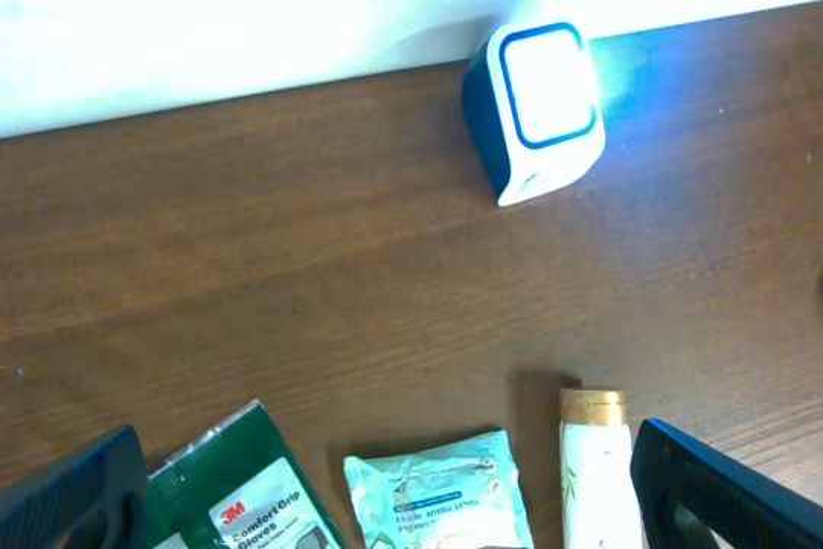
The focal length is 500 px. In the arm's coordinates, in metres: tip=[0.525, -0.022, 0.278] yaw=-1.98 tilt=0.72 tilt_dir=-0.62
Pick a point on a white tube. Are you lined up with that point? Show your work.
White tube: pixel (601, 511)
Spot straight below the gripper: (319, 409)
Error right in the picture ~ 0.203 m
Error up in the picture ~ -0.070 m
Picture right, in the arm's axes = (cos(yaw), sin(yaw)) = (cos(-1.98), sin(-1.98)) = (-0.398, -0.917)
Picture up, in the arm's axes = (-sin(yaw), cos(yaw)) = (0.917, -0.398)
Move = error right * picture right + error up * picture up = 0.203 * (-0.398, -0.917) + (-0.070) * (0.917, -0.398) = (-0.145, -0.158) m
New position = tip + move = (0.525, -0.022) + (-0.145, -0.158) = (0.380, -0.180) m
Length of the move = sqrt((-0.145)**2 + (-0.158)**2) = 0.214 m
Lined up (within 0.02 m)? 0.214 >= 0.02, so no
